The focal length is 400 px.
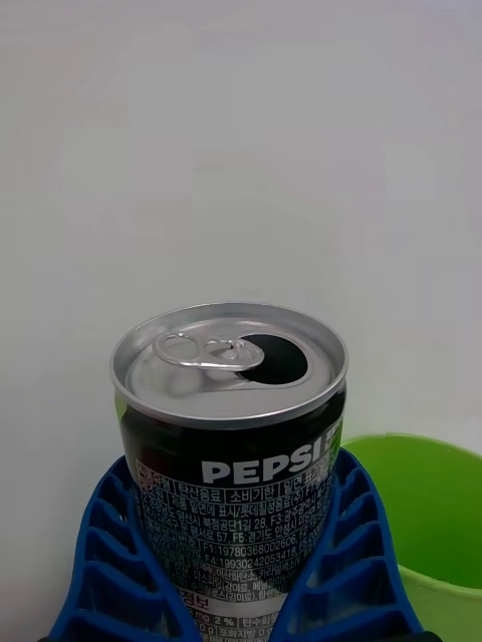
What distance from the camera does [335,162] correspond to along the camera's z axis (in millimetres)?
293

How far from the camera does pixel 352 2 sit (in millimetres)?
286

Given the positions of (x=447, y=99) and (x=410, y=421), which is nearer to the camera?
(x=447, y=99)

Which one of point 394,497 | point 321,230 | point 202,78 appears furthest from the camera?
point 394,497

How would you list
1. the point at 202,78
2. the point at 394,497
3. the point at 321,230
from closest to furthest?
the point at 202,78
the point at 321,230
the point at 394,497

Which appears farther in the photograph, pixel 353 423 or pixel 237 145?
pixel 353 423

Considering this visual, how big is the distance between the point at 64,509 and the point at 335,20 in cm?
37.4

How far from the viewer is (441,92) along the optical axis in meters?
0.343

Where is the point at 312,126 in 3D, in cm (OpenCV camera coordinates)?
(5.2, -14.0, 27.9)

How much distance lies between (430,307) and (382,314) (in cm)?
8.0

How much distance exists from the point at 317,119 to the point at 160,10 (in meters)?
0.121

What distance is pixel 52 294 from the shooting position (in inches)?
8.33

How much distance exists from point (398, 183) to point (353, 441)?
0.231 meters

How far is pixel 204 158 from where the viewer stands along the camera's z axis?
0.245 meters

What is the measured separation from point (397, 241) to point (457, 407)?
0.262 meters

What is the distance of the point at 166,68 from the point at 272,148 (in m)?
0.081

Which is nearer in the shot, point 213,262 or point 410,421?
point 213,262

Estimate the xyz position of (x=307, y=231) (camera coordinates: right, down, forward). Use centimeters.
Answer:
(5.0, -6.8, 28.9)

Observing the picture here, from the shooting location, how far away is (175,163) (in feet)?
0.778

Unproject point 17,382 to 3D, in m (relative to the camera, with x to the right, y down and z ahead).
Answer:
(-0.116, 0.031, 0.205)

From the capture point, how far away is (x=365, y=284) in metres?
0.339

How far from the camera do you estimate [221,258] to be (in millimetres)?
256

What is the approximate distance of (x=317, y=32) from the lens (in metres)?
0.275
